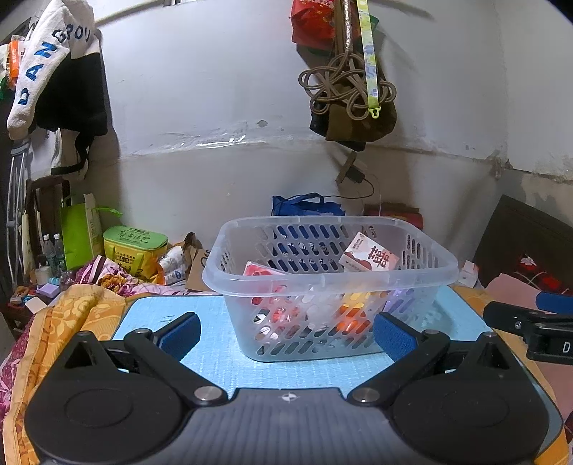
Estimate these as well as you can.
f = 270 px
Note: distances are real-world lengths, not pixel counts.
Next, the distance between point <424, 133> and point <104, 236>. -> 137.1 cm
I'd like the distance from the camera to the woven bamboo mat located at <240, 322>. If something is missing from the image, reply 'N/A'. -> N/A
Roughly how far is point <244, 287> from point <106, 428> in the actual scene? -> 19.2 cm
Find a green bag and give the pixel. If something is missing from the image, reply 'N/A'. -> <77, 232>
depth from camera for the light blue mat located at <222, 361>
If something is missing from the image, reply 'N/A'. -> 29.7 cm
